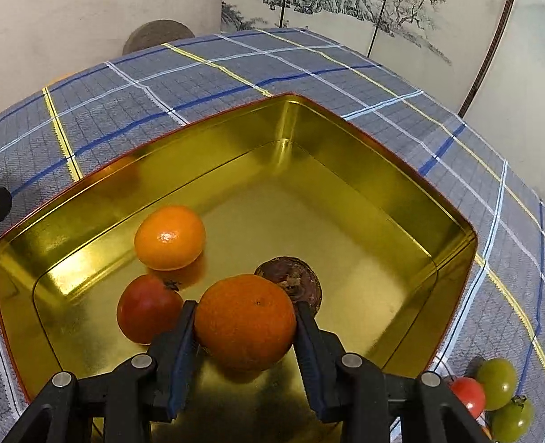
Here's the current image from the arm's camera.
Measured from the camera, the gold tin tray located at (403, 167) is 171 millimetres away.
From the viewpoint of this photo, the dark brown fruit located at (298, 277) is 129 millimetres away.
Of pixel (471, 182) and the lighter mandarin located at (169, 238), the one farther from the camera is pixel (471, 182).
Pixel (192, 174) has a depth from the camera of 185 millimetres.
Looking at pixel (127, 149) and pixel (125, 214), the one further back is pixel (127, 149).
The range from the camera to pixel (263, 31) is 487 millimetres.
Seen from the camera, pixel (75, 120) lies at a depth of 227 millimetres.
